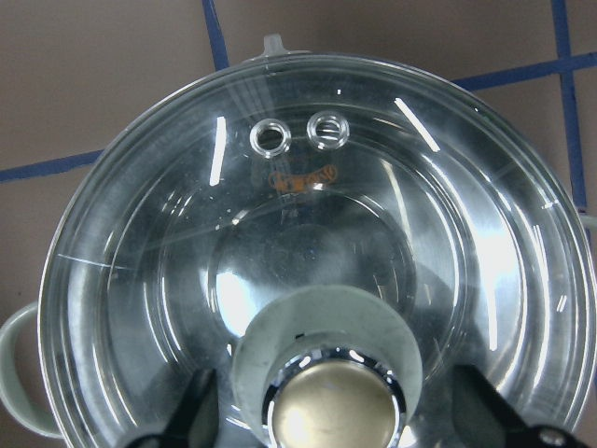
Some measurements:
The estimated depth of pixel column 47, row 427 from the camera is 20.5 centimetres.
Of pixel column 300, row 258 and pixel column 574, row 301, nearest the camera position is pixel column 574, row 301.
From the look of it, pixel column 92, row 76 is 30.3 centimetres from the camera.
Seen from the camera, pixel column 87, row 427 lies at a depth of 19.0 centimetres.
